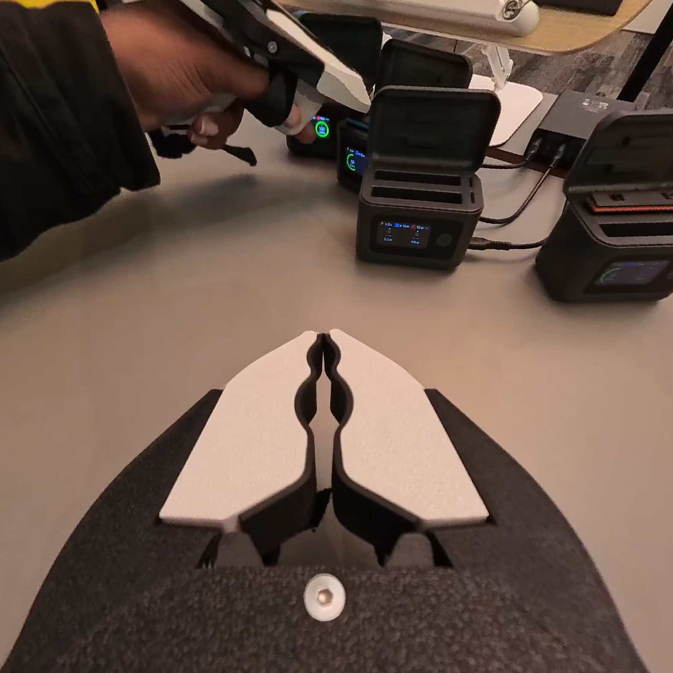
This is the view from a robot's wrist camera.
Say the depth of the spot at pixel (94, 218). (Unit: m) 0.288
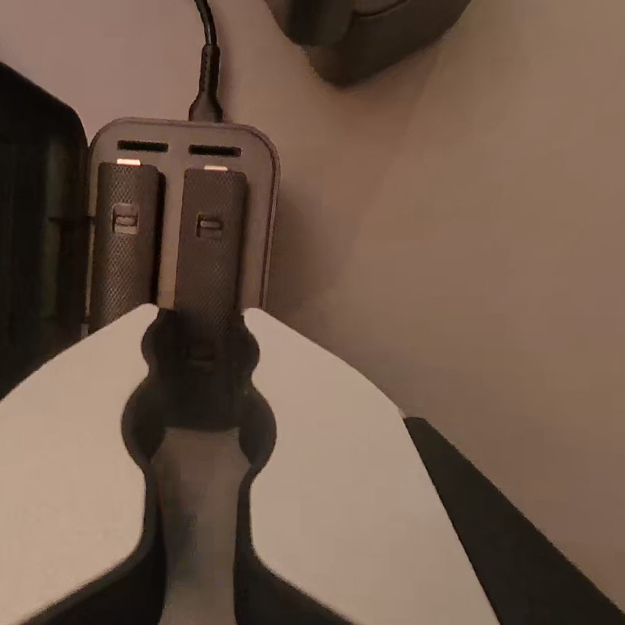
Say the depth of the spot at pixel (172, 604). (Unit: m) 0.196
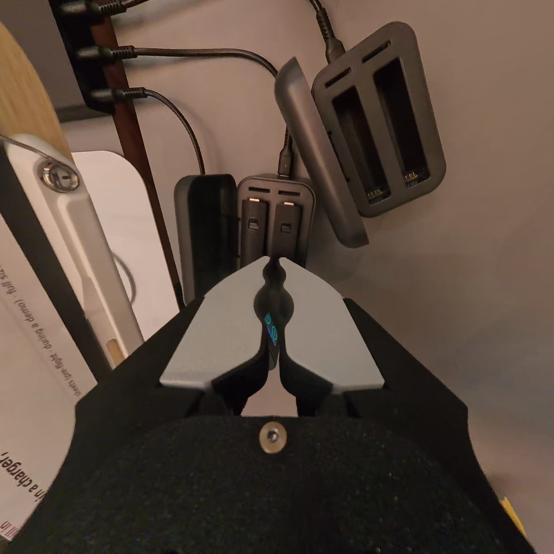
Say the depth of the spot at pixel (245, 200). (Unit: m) 0.134
